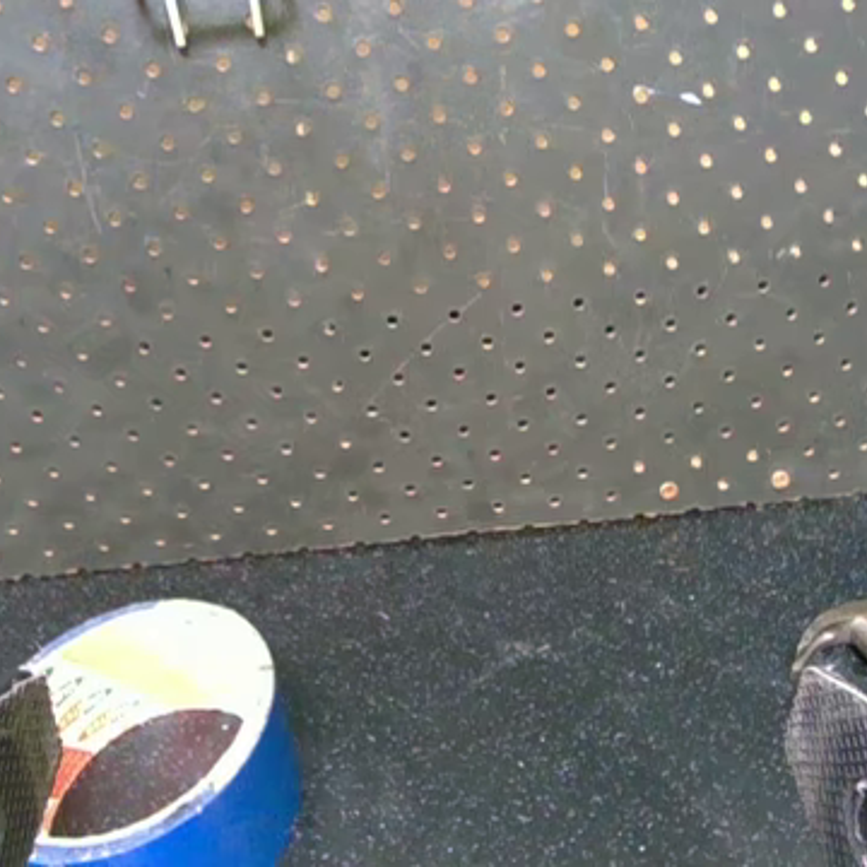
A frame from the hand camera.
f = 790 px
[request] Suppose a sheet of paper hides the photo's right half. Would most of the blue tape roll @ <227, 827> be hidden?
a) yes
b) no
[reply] b
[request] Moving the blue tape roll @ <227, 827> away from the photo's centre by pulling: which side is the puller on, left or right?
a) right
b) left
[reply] b
